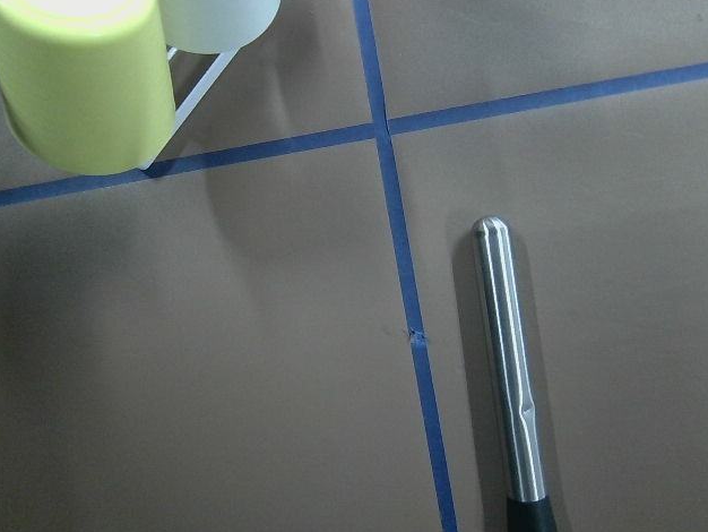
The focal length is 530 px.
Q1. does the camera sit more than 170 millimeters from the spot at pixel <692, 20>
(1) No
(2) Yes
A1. (2) Yes

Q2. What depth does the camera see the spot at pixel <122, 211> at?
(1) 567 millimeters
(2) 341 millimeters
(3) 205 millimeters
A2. (2) 341 millimeters

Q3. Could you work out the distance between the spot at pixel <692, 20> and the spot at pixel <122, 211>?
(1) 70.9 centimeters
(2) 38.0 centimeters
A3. (2) 38.0 centimeters

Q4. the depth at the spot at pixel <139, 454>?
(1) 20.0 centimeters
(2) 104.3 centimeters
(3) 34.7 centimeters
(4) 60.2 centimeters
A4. (3) 34.7 centimeters

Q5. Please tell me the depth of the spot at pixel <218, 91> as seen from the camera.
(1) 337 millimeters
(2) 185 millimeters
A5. (1) 337 millimeters

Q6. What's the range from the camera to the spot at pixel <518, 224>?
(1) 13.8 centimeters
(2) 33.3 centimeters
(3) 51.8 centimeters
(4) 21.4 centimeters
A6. (2) 33.3 centimeters

